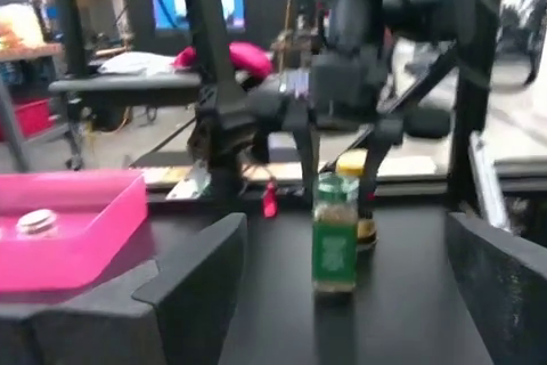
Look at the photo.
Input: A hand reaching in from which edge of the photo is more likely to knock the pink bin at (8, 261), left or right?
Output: Left
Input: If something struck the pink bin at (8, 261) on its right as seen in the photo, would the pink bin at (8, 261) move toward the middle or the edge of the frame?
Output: The edge
